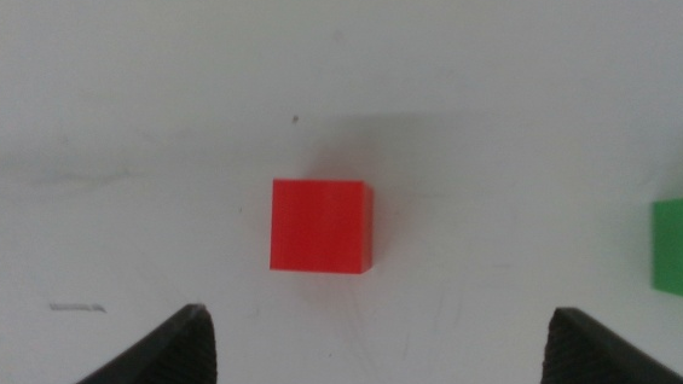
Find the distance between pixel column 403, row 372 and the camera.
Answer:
Its depth is about 32.0 cm.
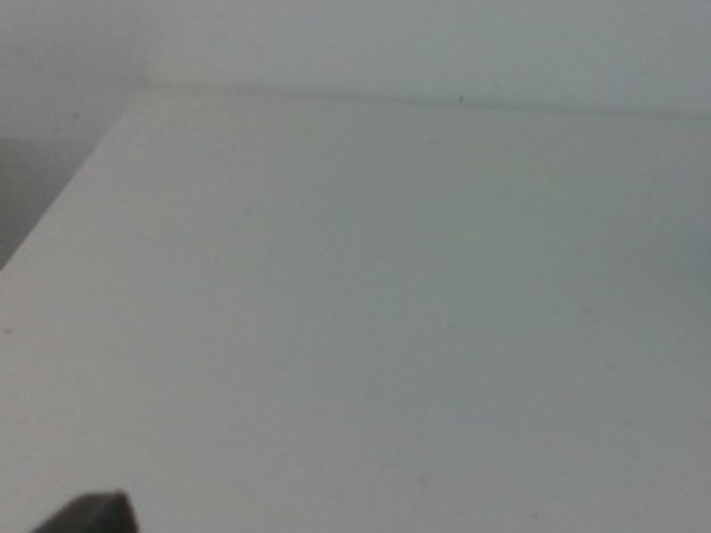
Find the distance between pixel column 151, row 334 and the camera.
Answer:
Its depth is about 46.4 cm.
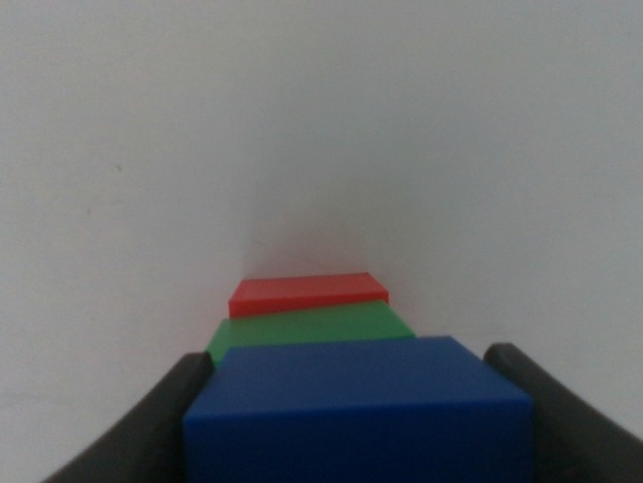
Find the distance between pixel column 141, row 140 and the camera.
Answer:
Its depth is about 23.1 cm.
